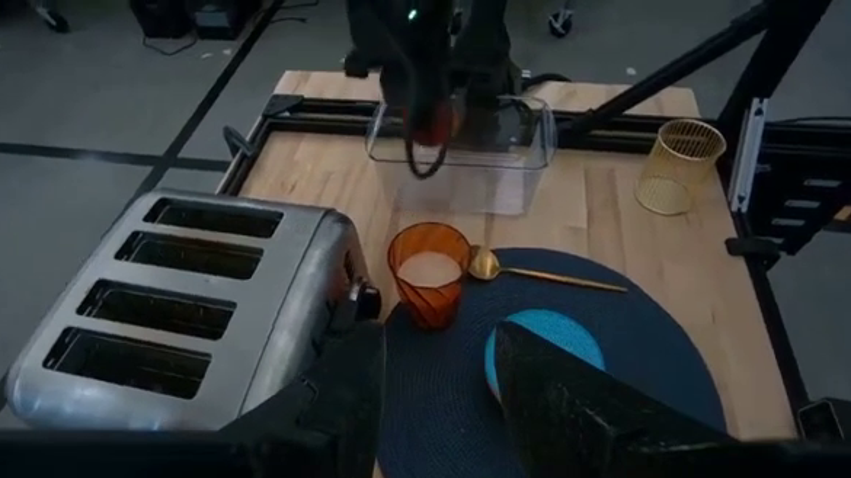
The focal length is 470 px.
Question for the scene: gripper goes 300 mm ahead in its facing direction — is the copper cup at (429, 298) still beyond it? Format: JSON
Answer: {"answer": true}
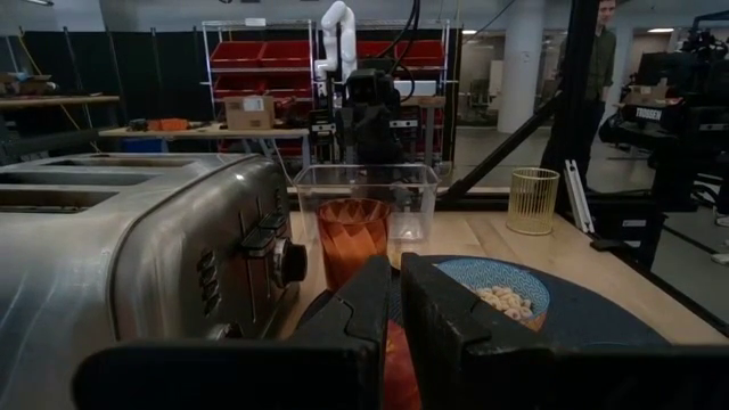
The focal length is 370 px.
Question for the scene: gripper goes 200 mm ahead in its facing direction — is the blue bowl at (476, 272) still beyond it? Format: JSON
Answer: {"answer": true}
